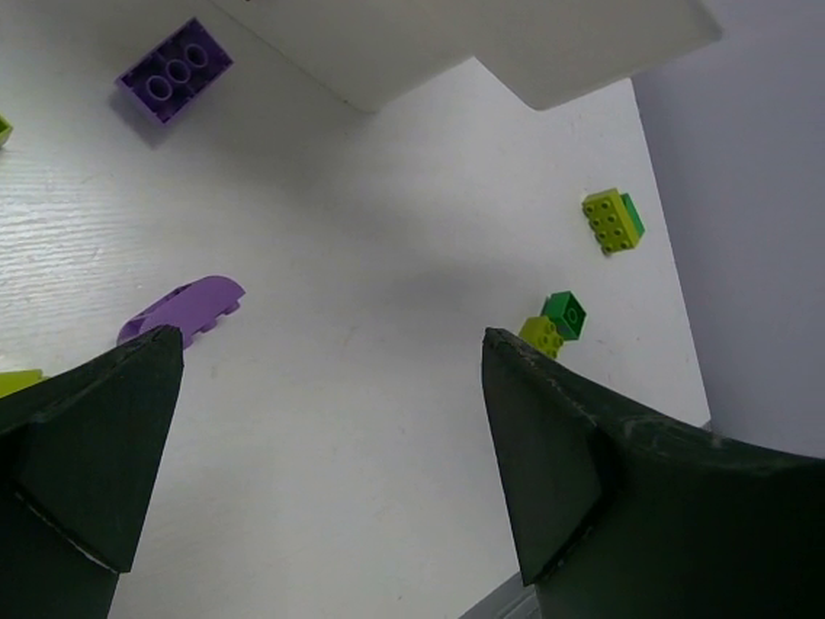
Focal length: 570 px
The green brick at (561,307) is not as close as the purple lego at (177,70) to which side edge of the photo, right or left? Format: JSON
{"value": "left"}
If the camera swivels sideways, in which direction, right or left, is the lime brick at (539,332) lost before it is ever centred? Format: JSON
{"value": "left"}
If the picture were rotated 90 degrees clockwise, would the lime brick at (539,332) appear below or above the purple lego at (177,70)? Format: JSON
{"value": "below"}
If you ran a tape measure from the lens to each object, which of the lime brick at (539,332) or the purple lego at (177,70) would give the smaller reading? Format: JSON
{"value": "the purple lego"}
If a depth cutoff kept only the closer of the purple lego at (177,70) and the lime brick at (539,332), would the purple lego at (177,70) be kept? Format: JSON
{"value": "yes"}
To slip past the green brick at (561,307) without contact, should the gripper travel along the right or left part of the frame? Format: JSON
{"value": "left"}
